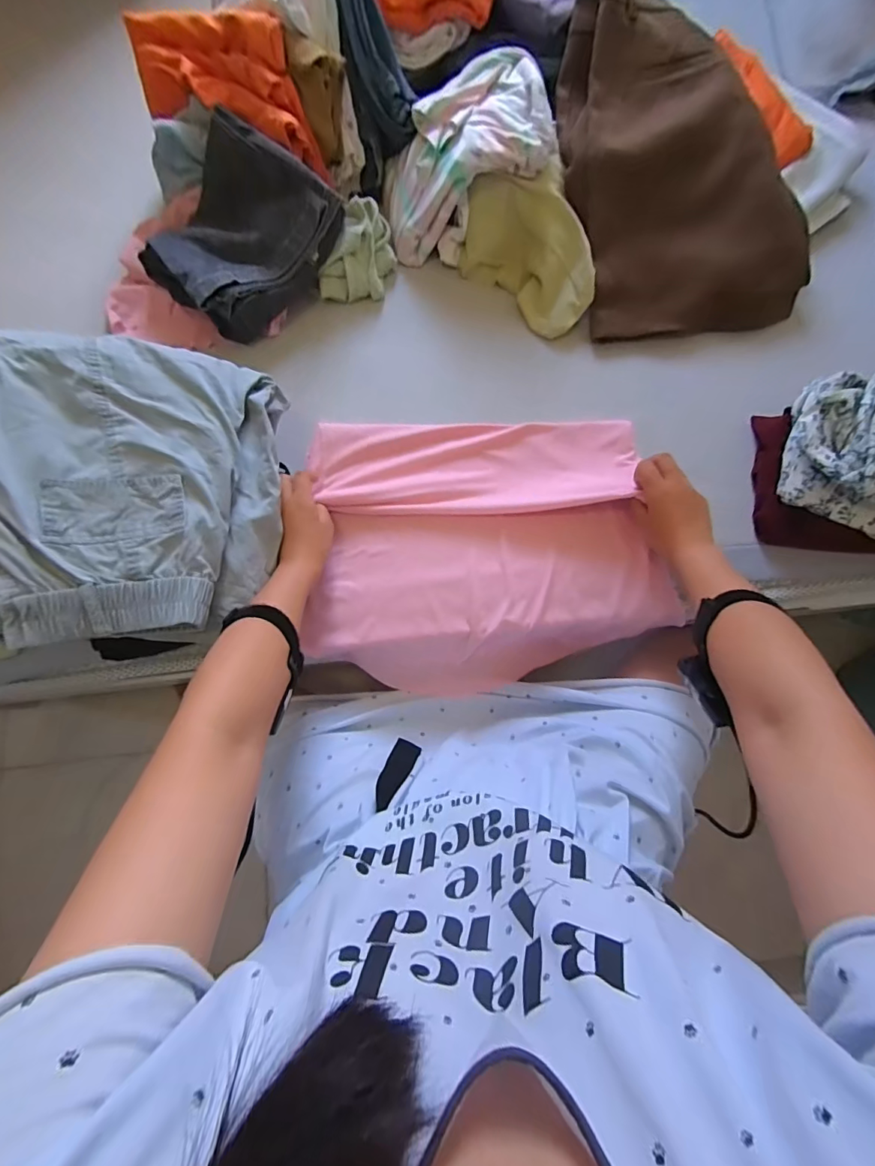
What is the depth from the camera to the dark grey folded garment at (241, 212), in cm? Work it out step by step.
Opposite edges: (303, 165), (218, 333)
Actual span across the line of sight ≈ 24.8 cm
Span in pixels = √((303 - 218)² + (333 - 165)²) = 188 px
Focal length ≈ 460 px
Distance = focal length · actual span / span in pixels = 460 · 24.8 / 188 = 60.7 cm
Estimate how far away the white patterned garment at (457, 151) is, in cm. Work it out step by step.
Opposite edges: (539, 70), (391, 233)
Actual span across the line of sight ≈ 29.7 cm
Span in pixels = √((539 - 391)² + (233 - 70)²) = 220 px
Distance = focal length · actual span / span in pixels = 460 · 29.7 / 220 = 62.1 cm
